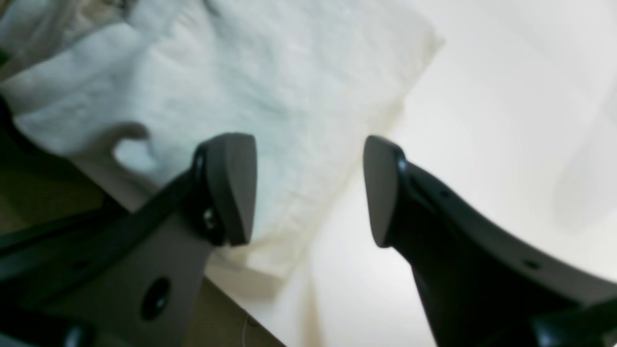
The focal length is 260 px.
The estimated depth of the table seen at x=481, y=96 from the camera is 24.4 centimeters.
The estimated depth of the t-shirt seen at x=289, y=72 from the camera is 13.8 centimeters.
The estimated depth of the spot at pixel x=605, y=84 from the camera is 28.8 centimeters.
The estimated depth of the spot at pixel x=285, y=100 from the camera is 13.9 centimeters.
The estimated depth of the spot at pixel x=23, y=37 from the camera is 14.6 centimeters.
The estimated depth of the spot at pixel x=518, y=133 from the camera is 25.7 centimeters.
